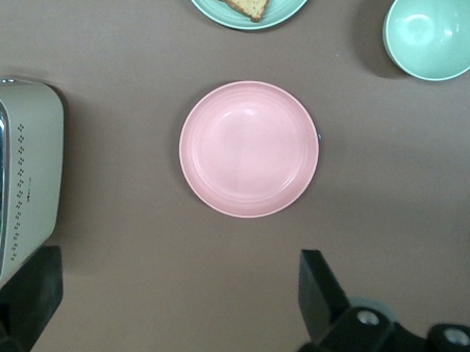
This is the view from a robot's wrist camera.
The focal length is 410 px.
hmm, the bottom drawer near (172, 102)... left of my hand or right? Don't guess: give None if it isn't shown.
None
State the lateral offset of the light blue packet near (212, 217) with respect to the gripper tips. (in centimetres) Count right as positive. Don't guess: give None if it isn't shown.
None
